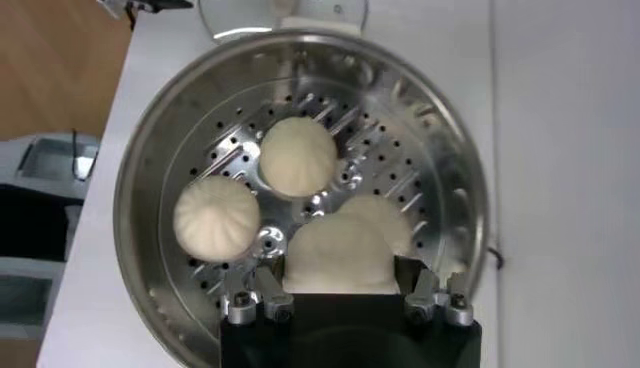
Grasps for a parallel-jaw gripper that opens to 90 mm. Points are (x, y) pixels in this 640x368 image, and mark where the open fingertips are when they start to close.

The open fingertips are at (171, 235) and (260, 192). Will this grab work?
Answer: No

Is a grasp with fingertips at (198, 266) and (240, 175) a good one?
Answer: Yes

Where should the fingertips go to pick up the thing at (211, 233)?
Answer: [[218, 171], [222, 268]]

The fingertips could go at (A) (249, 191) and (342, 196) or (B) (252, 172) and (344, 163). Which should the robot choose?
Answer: B

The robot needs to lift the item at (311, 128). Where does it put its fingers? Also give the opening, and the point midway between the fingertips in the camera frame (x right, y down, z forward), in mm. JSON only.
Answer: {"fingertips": [[251, 160], [344, 159]], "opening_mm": 90, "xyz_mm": [-25, -25, 320]}

